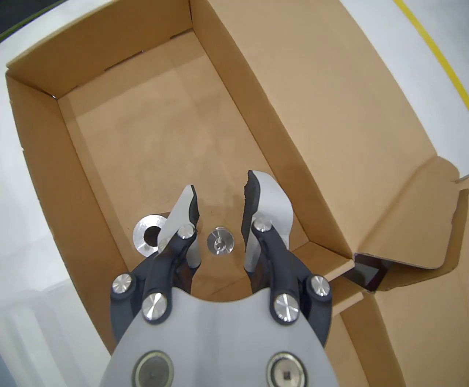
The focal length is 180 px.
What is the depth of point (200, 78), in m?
0.22
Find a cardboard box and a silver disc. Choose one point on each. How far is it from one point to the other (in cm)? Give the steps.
Cardboard box: pixel (130, 105), depth ≈ 21.6 cm
Silver disc: pixel (220, 241), depth ≈ 20.0 cm
Difference in the image plane ≈ 19.9 cm
Depth difference = 21.6 - 20.0 = 1.6 cm
Total distance = √(difference in the image plane² + depth difference²) = √(19.9² + 1.6²) = 20.0 cm
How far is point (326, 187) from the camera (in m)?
0.14
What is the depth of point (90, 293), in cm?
14.4
